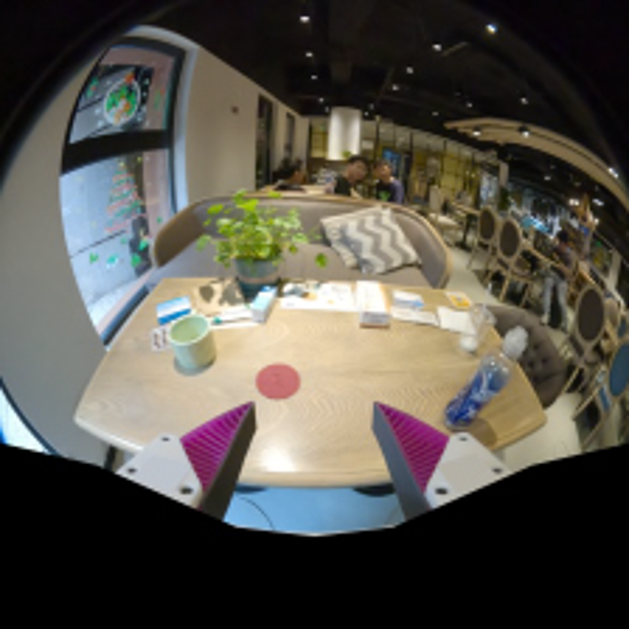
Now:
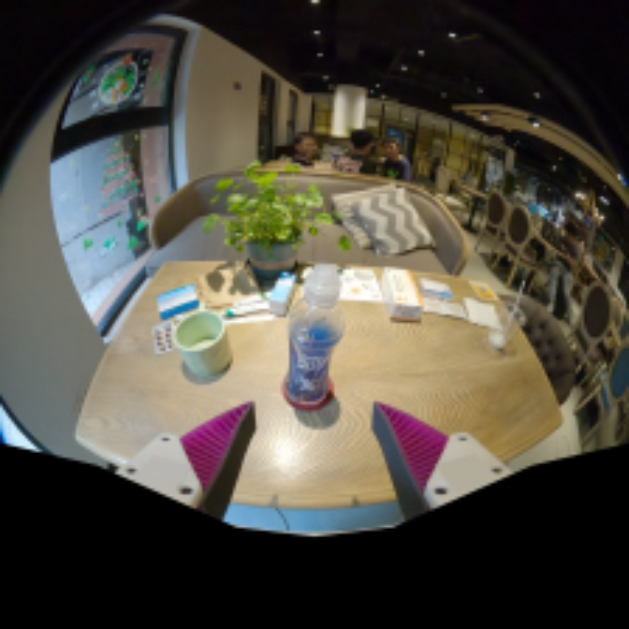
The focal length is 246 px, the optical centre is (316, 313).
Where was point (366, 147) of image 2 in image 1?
[359, 170]
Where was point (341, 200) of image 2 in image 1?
[329, 223]
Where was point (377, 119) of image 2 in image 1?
[372, 141]
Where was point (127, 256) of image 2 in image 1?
[130, 274]
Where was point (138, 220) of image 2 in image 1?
[141, 239]
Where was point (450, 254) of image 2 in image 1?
[434, 269]
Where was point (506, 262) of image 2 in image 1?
[499, 277]
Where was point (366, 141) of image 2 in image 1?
[359, 164]
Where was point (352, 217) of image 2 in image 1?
[340, 239]
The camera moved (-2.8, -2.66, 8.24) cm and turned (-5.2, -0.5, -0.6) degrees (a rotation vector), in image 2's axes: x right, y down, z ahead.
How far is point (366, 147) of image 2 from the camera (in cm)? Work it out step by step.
Match in image 1: (359, 170)
Lens distortion: too large to triangulate
Estimated depth ≈ 178.4 cm
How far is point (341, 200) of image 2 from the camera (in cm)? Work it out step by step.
Match in image 1: (329, 223)
Lens distortion: too large to triangulate
Estimated depth ≈ 137.2 cm
